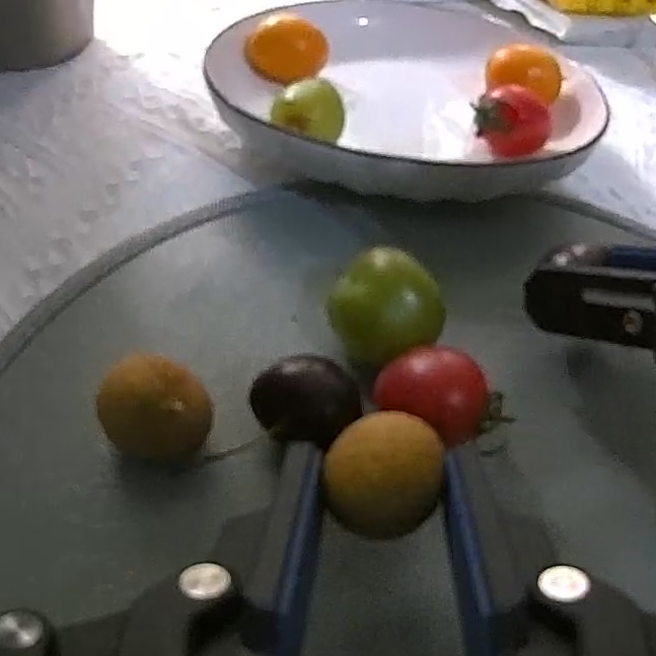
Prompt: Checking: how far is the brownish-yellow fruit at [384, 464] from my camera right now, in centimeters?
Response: That's 11.1 centimeters.

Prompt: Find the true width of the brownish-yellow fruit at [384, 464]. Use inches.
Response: That'd be about 0.9 inches.

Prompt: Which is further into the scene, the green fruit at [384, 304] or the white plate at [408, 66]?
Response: The more distant is the white plate.

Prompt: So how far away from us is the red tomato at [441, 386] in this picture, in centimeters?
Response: The depth is 14.2 centimeters.

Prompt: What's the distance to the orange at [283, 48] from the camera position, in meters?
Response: The depth is 0.261 meters.

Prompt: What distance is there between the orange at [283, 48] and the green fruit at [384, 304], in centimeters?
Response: Best guess: 16.4 centimeters.

